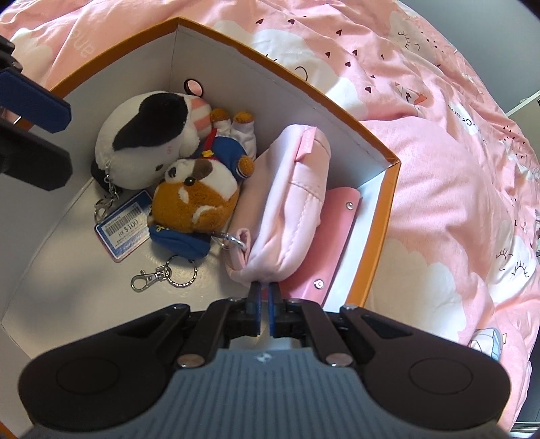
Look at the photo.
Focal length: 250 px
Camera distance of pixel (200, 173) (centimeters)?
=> 17.3cm
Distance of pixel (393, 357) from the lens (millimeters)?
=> 53mm
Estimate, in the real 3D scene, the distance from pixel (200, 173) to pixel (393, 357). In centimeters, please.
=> 16.1cm
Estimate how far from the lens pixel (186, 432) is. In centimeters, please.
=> 3.2cm
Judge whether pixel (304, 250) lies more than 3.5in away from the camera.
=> yep
